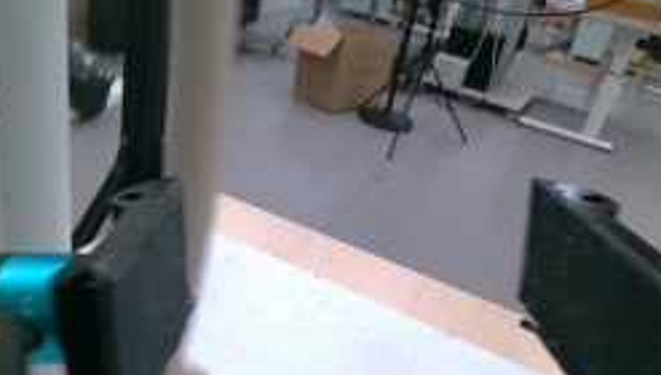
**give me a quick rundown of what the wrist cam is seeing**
Two black gripper fingers frame the view, open over a white surface with a light wood-coloured edge. Beyond it is a grey floor in what looks like a lab or workshop, with desks, stands and other equipment in the background. A blurry pale upright shape and a black post are close by on the left.

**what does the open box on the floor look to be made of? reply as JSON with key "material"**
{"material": "cardboard"}

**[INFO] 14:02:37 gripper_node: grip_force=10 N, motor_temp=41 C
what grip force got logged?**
The logged grip force was 10 N.

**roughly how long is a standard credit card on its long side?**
about 8.6 cm

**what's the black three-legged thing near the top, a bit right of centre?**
a tripod stand

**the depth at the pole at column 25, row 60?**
0.5 ft

